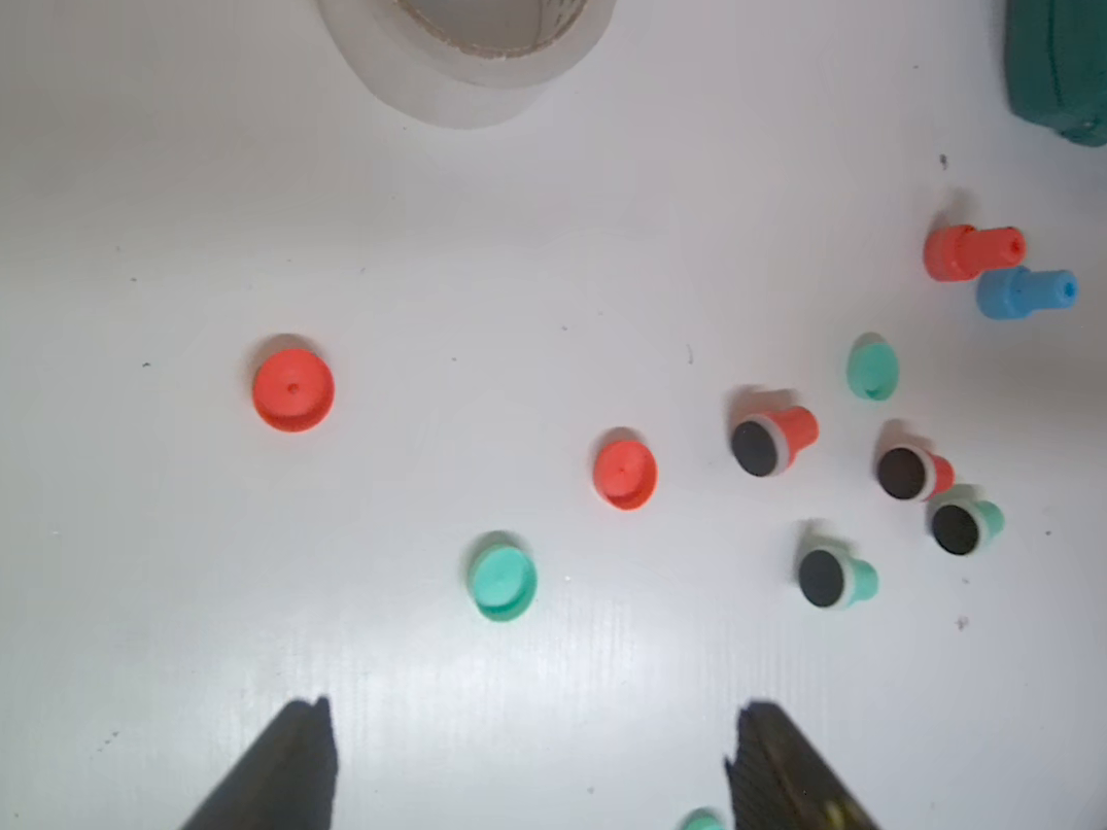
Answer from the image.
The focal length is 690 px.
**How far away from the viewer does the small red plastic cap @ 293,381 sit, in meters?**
0.236 m or so.

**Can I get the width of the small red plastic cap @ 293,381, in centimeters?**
2.6 cm wide.

